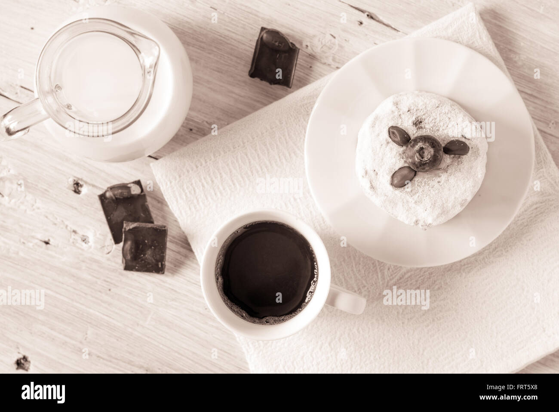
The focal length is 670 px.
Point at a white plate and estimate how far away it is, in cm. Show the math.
Position in the image: (442, 80)
Endpoints: (321, 212), (514, 87)
Span in the image = √((514 − 321)² + (212 − 87)²) = 230 px
Physical span ≈ 12.8 cm
Distance from the camera = focal length × physical span / span in the image = 670 × 12.8 / 230 = 37.3 cm
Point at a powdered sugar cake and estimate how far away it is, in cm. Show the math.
Position in the image: (429, 184)
Endpoints: (394, 94), (445, 221)
Span in the image = √((445 − 394)² + (221 − 94)²) = 137 px
Physical span ≈ 7.4 cm
Distance from the camera = focal length × physical span / span in the image = 670 × 7.4 / 137 = 36.2 cm
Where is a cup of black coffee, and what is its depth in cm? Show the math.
Position in the image: (270, 275)
Endpoints: (204, 255), (363, 304)
Span in the image = √((363 − 204)² + (304 − 255)²) = 166 px
Physical span ≈ 9.7 cm
Distance from the camera = focal length × physical span / span in the image = 670 × 9.7 / 166 = 39.2 cm
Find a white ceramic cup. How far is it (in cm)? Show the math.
Position in the image: (311, 308)
Endpoints: (202, 263), (364, 304)
Span in the image = √((364 − 202)² + (304 − 263)²) = 167 px
Physical span ≈ 9.2 cm
Distance from the camera = focal length × physical span / span in the image = 670 × 9.2 / 167 = 36.9 cm
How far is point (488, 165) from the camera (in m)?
0.37
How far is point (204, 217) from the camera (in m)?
0.41
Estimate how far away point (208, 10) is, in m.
0.41
